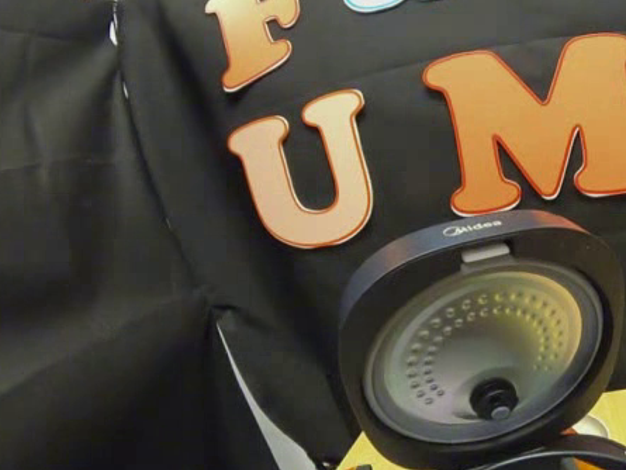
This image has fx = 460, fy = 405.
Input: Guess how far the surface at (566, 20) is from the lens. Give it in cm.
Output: around 58.3cm
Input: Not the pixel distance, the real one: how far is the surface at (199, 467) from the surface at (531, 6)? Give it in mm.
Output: around 1232mm
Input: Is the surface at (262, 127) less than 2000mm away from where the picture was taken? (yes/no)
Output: yes
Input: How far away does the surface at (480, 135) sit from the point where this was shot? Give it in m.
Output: around 0.687m
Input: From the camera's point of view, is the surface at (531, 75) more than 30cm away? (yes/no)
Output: yes
